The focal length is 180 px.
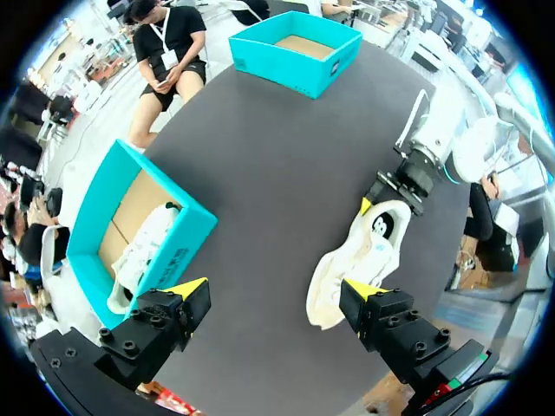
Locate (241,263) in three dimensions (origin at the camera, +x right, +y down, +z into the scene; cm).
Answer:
(-7.2, 10.8, 36.9)

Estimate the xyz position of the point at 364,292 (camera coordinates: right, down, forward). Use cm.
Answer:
(4.7, 4.3, 8.3)

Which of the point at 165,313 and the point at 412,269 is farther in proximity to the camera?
the point at 412,269

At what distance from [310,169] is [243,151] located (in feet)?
0.53

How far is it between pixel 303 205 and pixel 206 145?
281 millimetres

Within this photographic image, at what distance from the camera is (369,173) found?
40.0cm

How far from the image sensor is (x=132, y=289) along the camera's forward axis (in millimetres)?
261

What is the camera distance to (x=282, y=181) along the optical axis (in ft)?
1.30

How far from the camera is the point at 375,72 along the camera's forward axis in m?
0.47

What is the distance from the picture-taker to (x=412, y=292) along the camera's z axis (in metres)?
0.35

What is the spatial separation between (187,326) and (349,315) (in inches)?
3.69

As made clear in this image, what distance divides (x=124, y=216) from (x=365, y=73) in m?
0.92

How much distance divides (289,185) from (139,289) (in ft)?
1.19

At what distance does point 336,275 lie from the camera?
0.29 meters

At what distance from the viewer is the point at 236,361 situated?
1.071 feet

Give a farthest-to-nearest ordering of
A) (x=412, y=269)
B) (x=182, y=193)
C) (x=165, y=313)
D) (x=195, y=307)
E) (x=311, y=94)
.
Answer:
(x=311, y=94) > (x=412, y=269) > (x=182, y=193) > (x=195, y=307) > (x=165, y=313)

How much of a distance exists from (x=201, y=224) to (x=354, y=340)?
0.43 metres

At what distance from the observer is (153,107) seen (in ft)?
2.43

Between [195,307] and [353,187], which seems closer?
[195,307]

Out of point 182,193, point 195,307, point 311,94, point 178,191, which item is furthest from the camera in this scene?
point 311,94

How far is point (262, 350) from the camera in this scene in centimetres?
33.3

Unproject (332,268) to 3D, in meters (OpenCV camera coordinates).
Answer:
(0.103, 0.102, 0.313)

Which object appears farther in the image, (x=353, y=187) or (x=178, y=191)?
(x=353, y=187)
